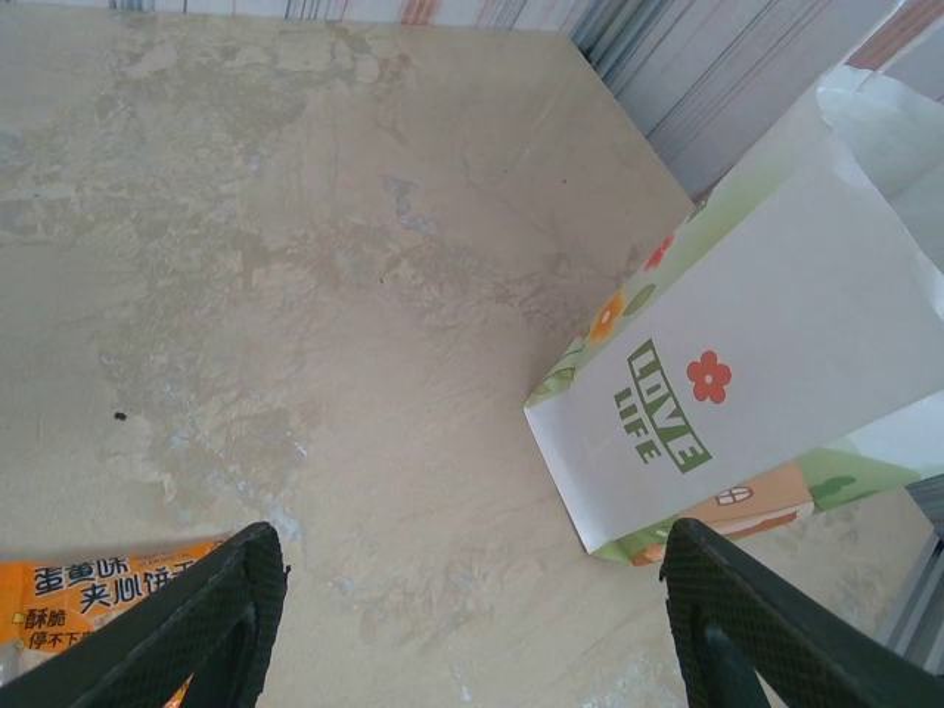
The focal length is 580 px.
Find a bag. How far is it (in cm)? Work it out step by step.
Position in the image: (758, 376)
Endpoints: (668, 236), (922, 477)
Size in the image = sqrt((922 - 668)**2 + (477 - 236)**2) = 350 px
Real size ~ 16.0 cm
Distance from the camera = focal length * real size / size in the image = 580 * 16.0 / 350 = 26.5 cm
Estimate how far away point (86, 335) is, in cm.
30.8
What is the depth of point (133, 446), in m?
0.29
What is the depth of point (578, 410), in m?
0.37
